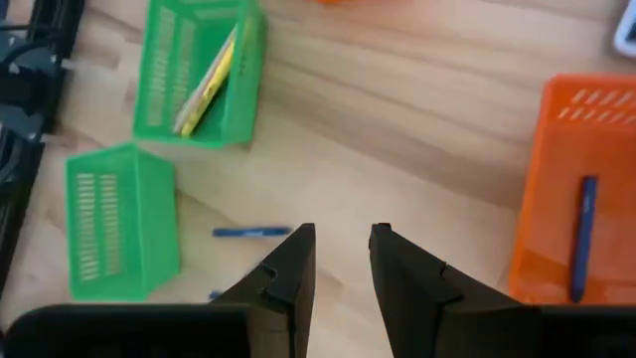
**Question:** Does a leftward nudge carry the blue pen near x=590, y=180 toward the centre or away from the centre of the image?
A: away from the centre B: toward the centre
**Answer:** B

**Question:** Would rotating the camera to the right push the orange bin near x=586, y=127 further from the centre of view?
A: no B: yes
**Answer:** A

